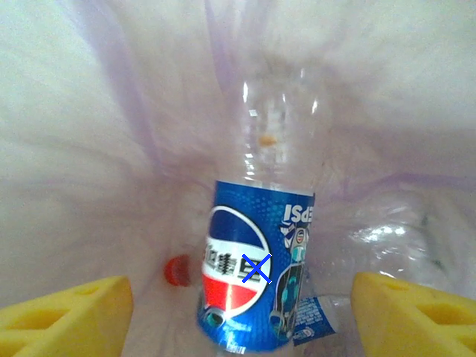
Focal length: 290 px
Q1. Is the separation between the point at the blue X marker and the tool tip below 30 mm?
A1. No.

